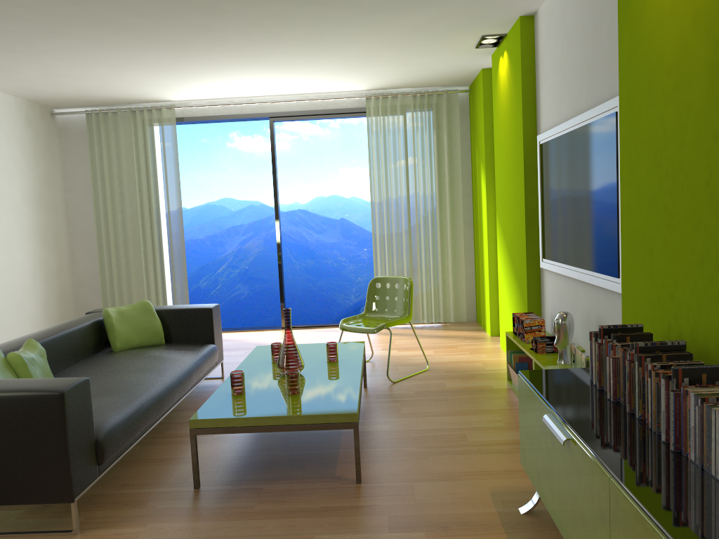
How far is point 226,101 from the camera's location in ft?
23.0

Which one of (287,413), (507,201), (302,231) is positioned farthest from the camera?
(302,231)

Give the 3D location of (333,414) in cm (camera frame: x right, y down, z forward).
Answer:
(-12, 69, 295)

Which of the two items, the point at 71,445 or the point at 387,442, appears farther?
the point at 387,442

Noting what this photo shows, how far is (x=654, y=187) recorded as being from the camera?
2.42 meters

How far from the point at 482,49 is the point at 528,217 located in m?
1.68

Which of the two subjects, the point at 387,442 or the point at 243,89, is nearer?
the point at 387,442

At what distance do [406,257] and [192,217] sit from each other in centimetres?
711

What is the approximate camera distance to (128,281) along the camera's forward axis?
712cm

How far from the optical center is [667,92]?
2276 millimetres

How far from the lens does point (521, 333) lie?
166 inches

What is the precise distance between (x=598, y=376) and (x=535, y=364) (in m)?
1.41

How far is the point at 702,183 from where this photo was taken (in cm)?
206

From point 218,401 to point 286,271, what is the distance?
10.2 m

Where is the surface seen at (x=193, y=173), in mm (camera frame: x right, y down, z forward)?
(-3401, -1963, 12753)

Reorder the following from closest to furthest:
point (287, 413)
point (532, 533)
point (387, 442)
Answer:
point (532, 533) → point (287, 413) → point (387, 442)

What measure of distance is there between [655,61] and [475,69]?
386 centimetres

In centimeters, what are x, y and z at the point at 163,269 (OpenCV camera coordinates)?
(-222, 0, 707)

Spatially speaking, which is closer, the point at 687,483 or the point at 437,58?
the point at 687,483

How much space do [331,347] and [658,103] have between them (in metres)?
2.38

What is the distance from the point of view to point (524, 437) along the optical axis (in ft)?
8.46

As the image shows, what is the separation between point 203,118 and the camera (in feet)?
23.0

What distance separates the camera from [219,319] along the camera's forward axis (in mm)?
5049
